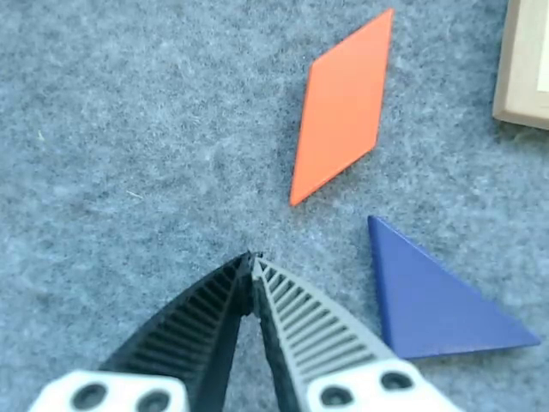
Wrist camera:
(1) Judging from the image, how far is the orange wooden parallelogram near (343, 103) from the dark blue wooden triangle near (433, 296) (m)?
Solution: 0.067
(2) The spot at pixel (316, 312) and the spot at pixel (123, 296): which one is nearer to the camera?
Solution: spot at pixel (316, 312)
(3) Depth of the orange wooden parallelogram near (343, 103) from the viewer (m)?
Solution: 0.126
(4) Tell me the distance between the spot at pixel (188, 227) and the spot at pixel (27, 196). In m, please.
Solution: 0.057
(5) What's the depth of the dark blue wooden triangle near (433, 296) in this frame (m)?
Solution: 0.121
(6) Tell me the distance between the camera and the spot at pixel (425, 186). In m, please.
Solution: 0.132
